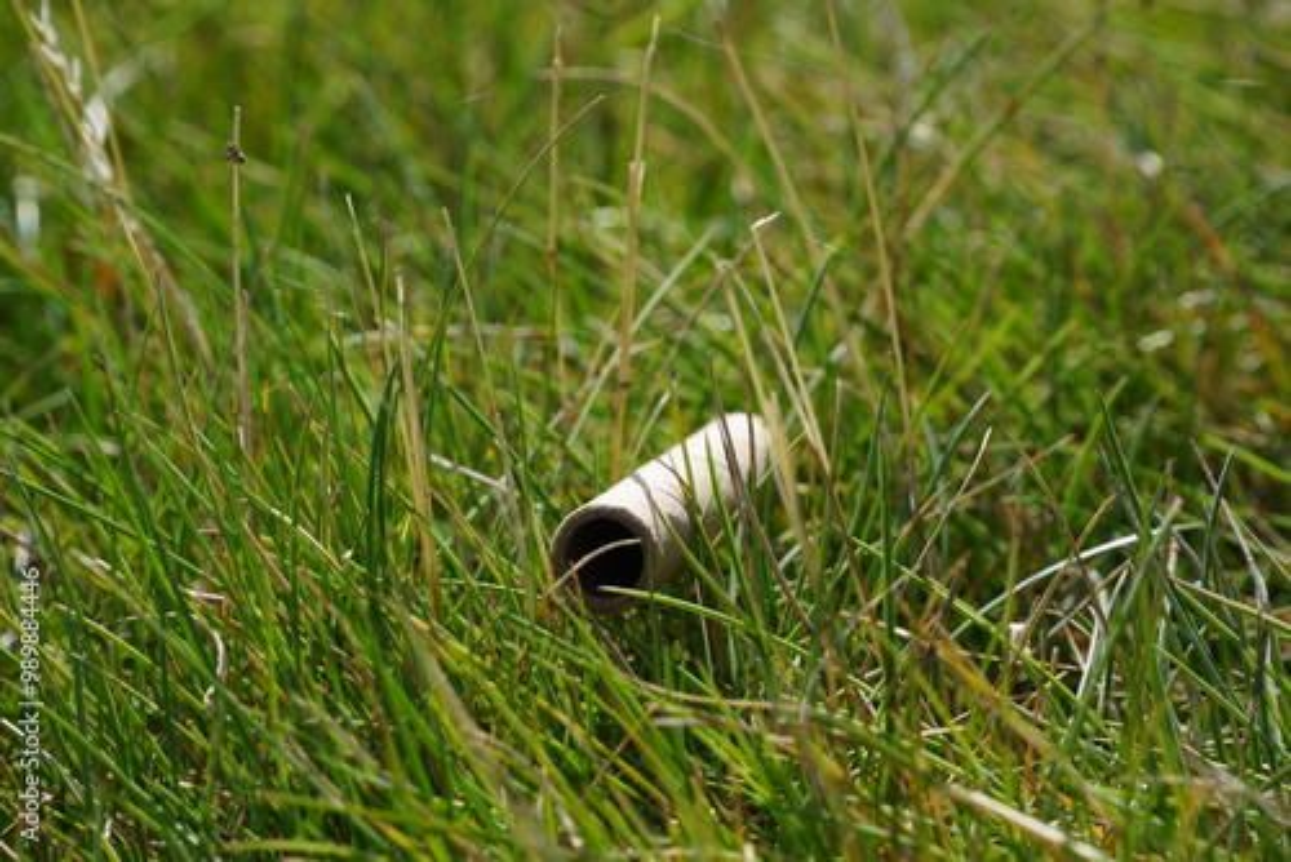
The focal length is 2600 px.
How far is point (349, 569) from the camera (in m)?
0.530
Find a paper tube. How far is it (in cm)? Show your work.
Pixel: (659, 512)
Endpoints: (574, 584), (765, 424)
Span in pixels = √((765 − 574)² + (584 − 424)²) = 249 px
Physical span ≈ 5.2 cm
Distance = focal length × physical span ÷ span in pixels = 2600 × 5.2 ÷ 249 = 54.3 cm
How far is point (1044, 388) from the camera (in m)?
0.683
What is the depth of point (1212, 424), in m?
0.680
